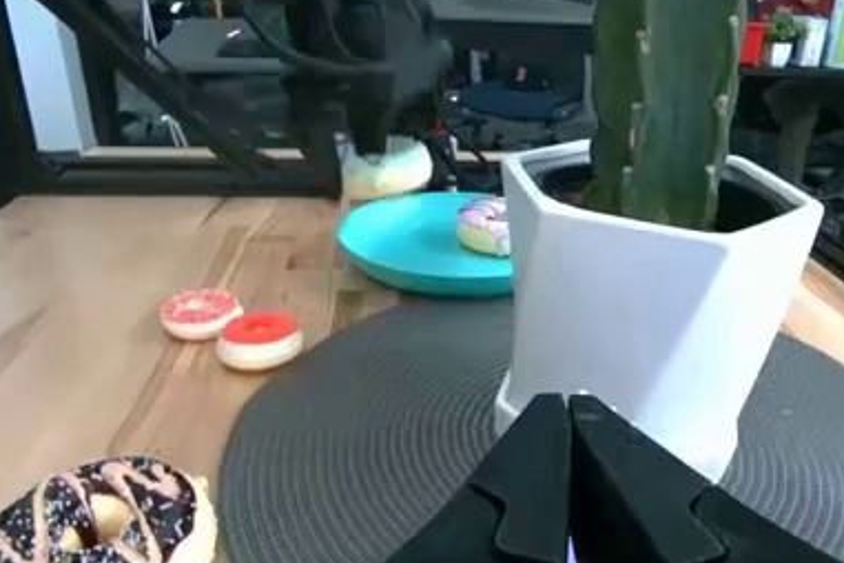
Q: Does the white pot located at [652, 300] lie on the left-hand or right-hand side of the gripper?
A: Right!
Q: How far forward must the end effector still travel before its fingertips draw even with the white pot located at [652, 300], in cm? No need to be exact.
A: 18 cm ahead.
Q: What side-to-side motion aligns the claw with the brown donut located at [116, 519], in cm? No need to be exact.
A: From here, 16 cm to the left.
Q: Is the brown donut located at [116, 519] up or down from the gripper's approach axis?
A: It's down.
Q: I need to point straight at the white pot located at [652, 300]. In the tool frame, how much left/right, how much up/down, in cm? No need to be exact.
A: It's 5 cm to the right and 5 cm down.
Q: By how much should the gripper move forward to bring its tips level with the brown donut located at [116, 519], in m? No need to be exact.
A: That'd be 0.14 m.
